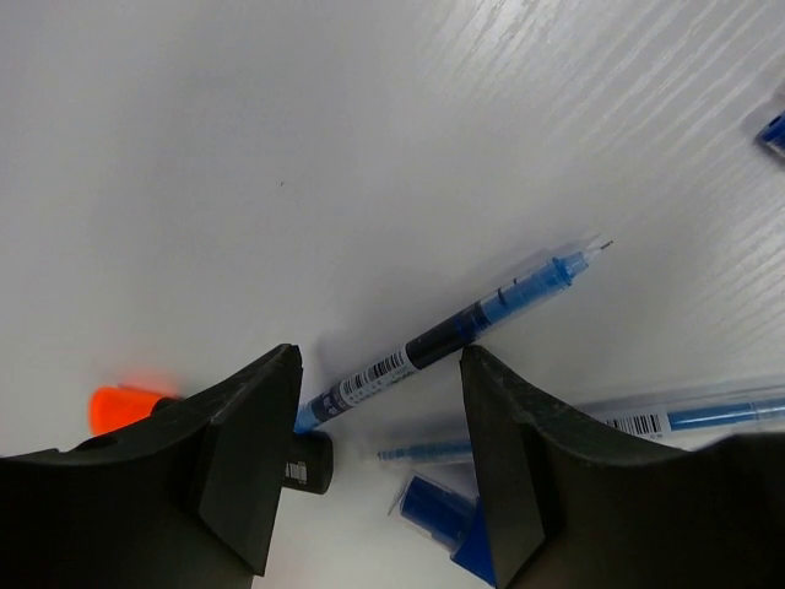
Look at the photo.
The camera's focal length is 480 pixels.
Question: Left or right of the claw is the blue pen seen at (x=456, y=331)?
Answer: Right.

